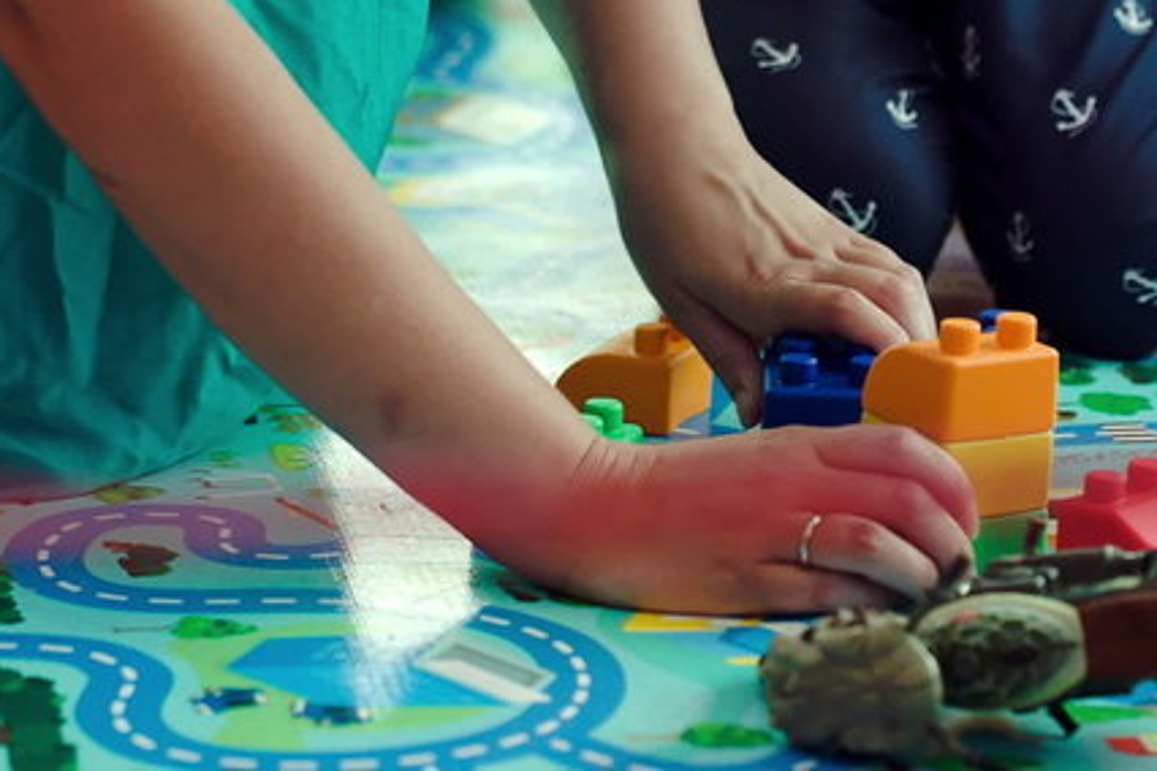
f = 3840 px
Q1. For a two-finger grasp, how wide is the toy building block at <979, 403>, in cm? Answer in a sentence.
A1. The toy building block at <979, 403> is approximately 7.0 cm in width.

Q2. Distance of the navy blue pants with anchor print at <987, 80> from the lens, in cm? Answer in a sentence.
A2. In camera coordinates, the navy blue pants with anchor print at <987, 80> has a depth of 178.4 cm.

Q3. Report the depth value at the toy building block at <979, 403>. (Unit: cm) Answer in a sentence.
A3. The z-distance from the camera to the toy building block at <979, 403> is 139.9 cm.

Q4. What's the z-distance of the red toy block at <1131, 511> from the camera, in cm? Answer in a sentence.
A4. The distance from the camera to the red toy block at <1131, 511> is 139.6 cm.

